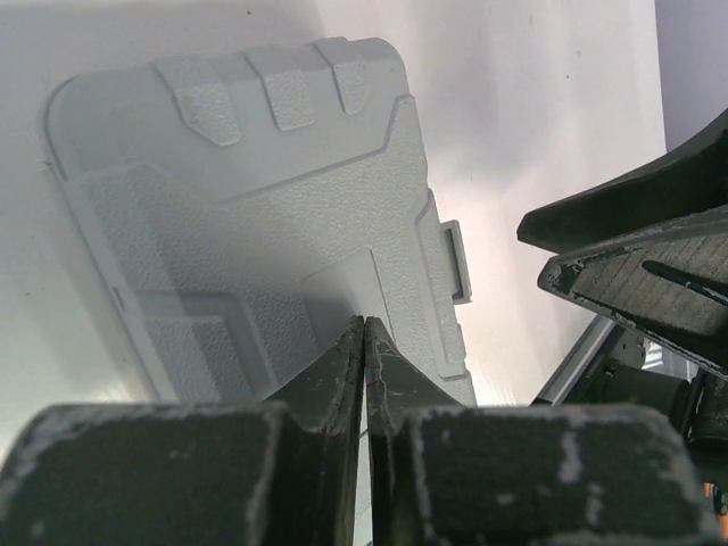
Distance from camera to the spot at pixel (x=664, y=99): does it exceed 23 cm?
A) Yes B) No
A) Yes
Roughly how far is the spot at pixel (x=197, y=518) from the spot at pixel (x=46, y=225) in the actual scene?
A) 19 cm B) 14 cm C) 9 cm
B) 14 cm
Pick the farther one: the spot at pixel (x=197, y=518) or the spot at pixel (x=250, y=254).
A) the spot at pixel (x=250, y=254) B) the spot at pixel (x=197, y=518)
A) the spot at pixel (x=250, y=254)
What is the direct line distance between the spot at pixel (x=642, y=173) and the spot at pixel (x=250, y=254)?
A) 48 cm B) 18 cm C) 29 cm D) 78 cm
B) 18 cm
